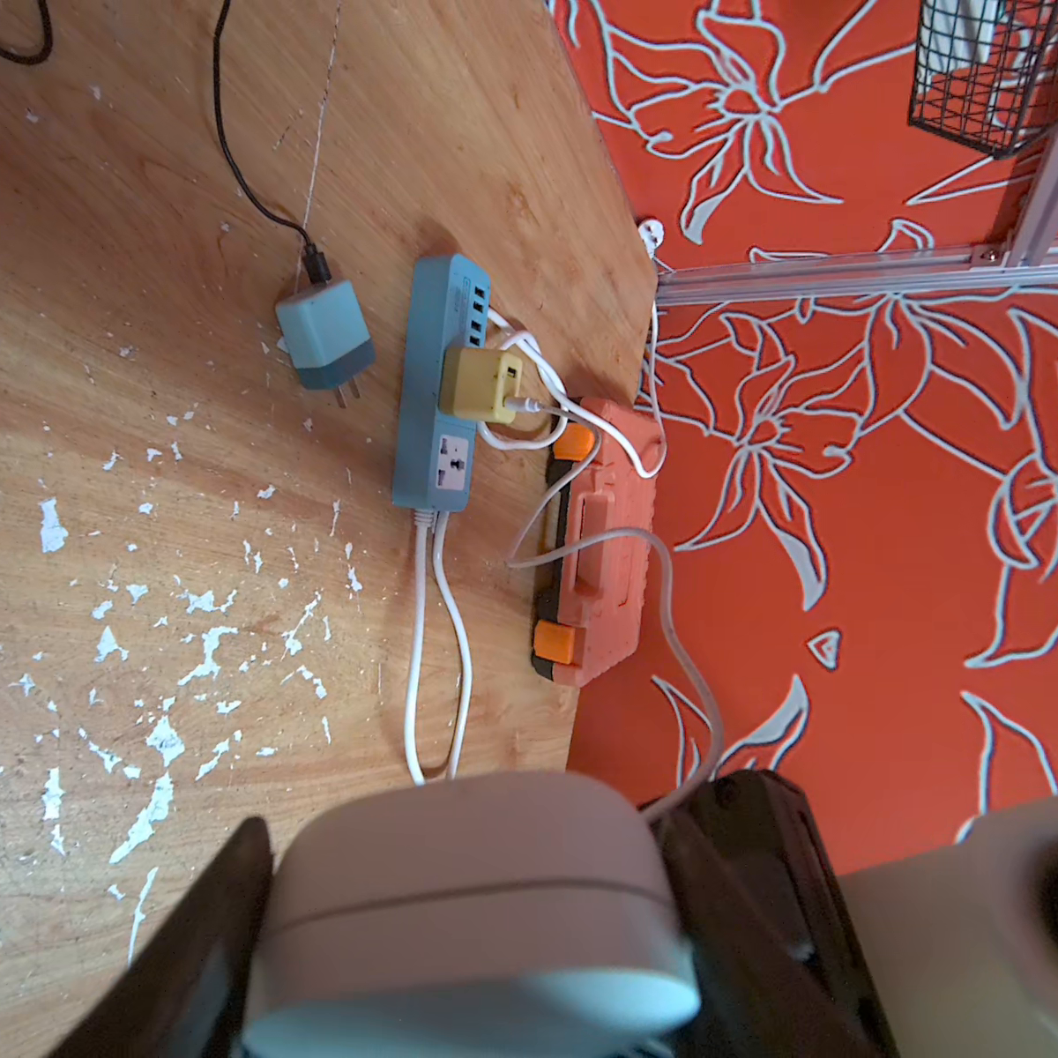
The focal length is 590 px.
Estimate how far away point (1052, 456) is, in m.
0.64
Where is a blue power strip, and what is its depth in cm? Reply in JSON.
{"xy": [449, 284], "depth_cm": 38.5}
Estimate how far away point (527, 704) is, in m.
0.62
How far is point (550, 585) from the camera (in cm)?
63.2
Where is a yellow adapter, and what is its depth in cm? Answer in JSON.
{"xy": [479, 372], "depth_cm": 36.8}
